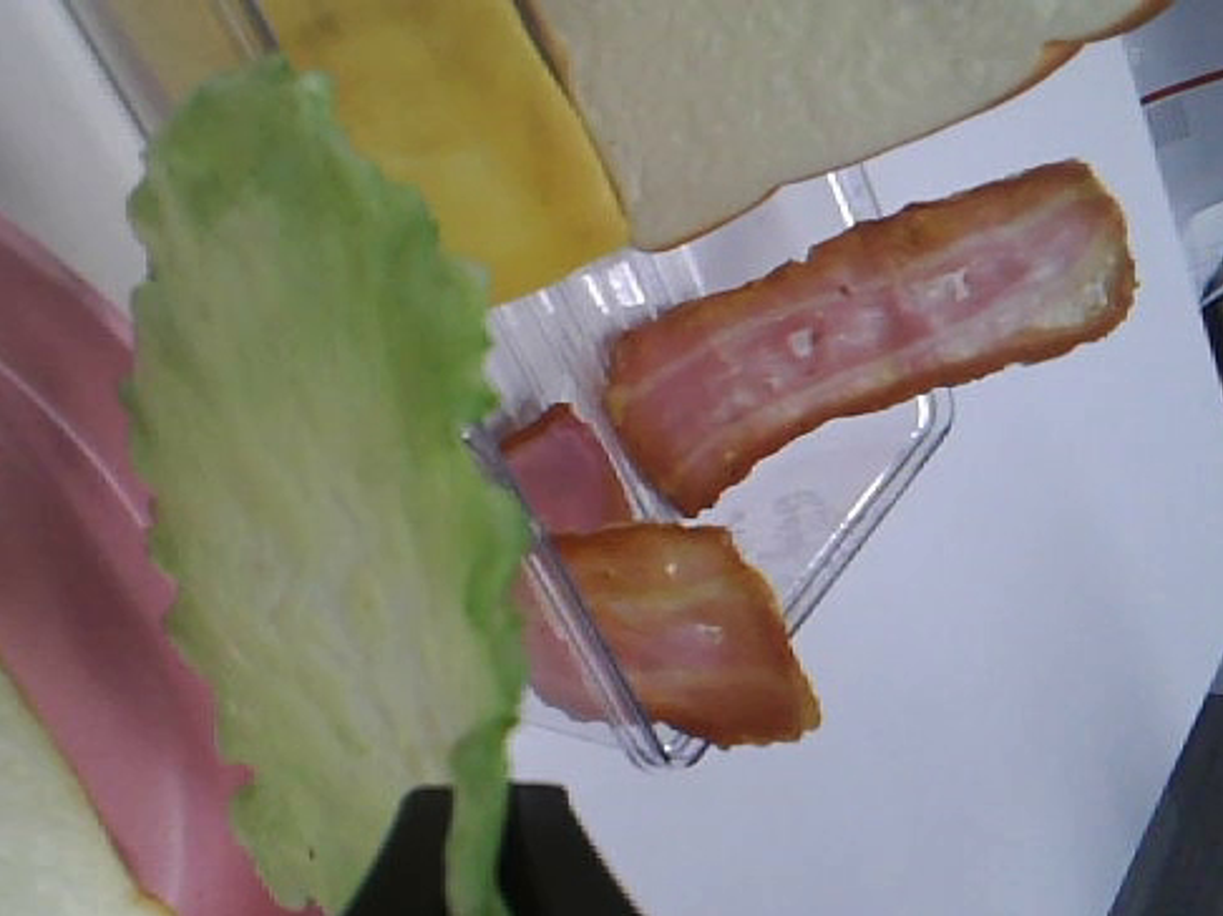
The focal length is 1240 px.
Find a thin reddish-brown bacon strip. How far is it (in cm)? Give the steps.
Position in the image: (975, 283)
Endpoints: (834, 241), (902, 398)
Size in the image = √((902 − 834)² + (398 − 241)²) = 171 px
Actual size ≈ 4.2 cm
Depth = focal length × actual size ÷ size in the image = 1240 × 4.2 ÷ 171 = 30.5 cm
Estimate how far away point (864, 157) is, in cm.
26.1
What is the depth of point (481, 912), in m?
0.10
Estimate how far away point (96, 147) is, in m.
0.22
